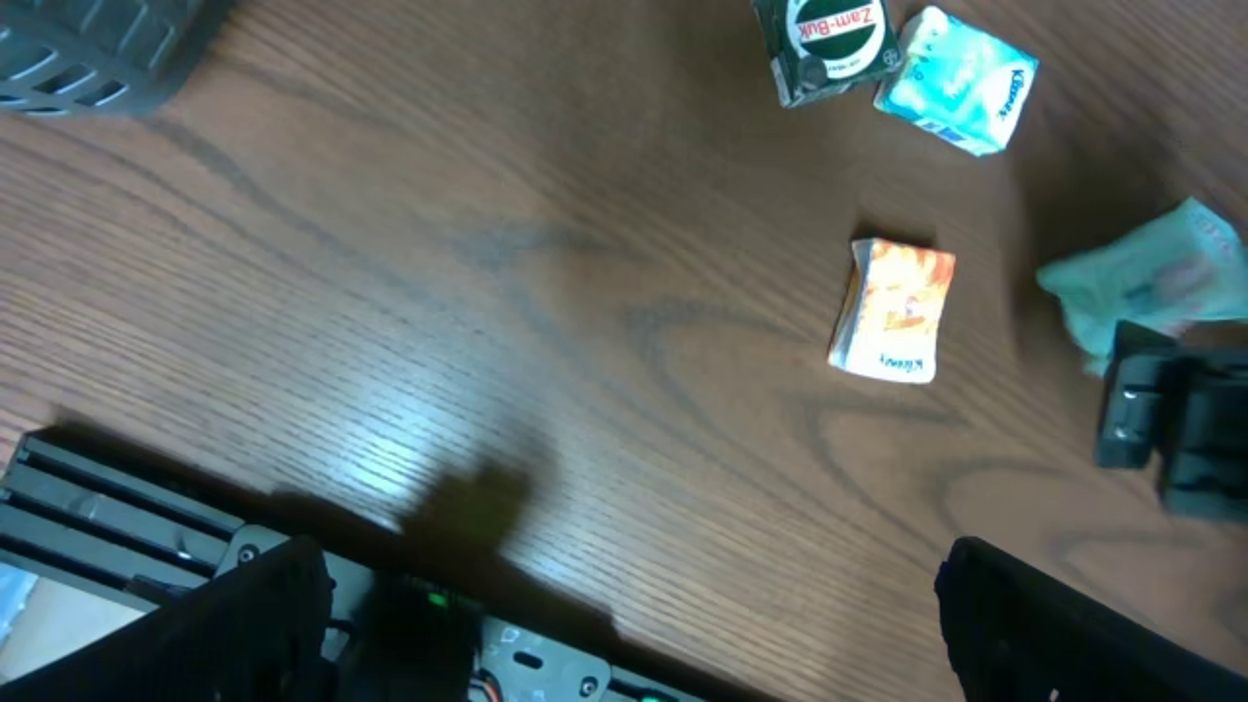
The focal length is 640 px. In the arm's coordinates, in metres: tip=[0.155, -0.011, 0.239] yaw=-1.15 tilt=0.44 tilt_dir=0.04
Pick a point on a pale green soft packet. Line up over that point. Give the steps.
Pale green soft packet: at (1163, 281)
Spot straight below the gripper: (546, 390)
Error right in the image ~ 0.324 m
Error up in the image ~ 0.062 m
Image right, in the arm's axes = (cos(yaw), sin(yaw)) = (cos(-1.15), sin(-1.15)) = (0.408, -0.913)
Image up, in the arm's axes = (-sin(yaw), cos(yaw)) = (0.913, 0.408)
Move = error right * image right + error up * image up = 0.324 * (0.408, -0.913) + 0.062 * (0.913, 0.408) = (0.189, -0.271) m
Goal = tip + move = (0.155, -0.011) + (0.189, -0.271) = (0.344, -0.282) m
Distance to move = sqrt(0.189**2 + (-0.271)**2) = 0.330 m
Lined up already (within 0.02 m)? 0.330 >= 0.02, so no
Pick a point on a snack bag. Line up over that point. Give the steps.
Snack bag: at (903, 273)
Spot straight below the gripper: (546, 390)
Error right in the image ~ 0.187 m
Error up in the image ~ 0.064 m
Image right, in the arm's axes = (cos(yaw), sin(yaw)) = (cos(-1.15), sin(-1.15)) = (0.408, -0.913)
Image up, in the arm's axes = (-sin(yaw), cos(yaw)) = (0.913, 0.408)
Move = error right * image right + error up * image up = 0.187 * (0.408, -0.913) + 0.064 * (0.913, 0.408) = (0.135, -0.145) m
Goal = tip + move = (0.155, -0.011) + (0.135, -0.145) = (0.290, -0.156) m
Distance to move = sqrt(0.135**2 + (-0.145)**2) = 0.198 m
Lined up already (within 0.02 m)? 0.198 >= 0.02, so no
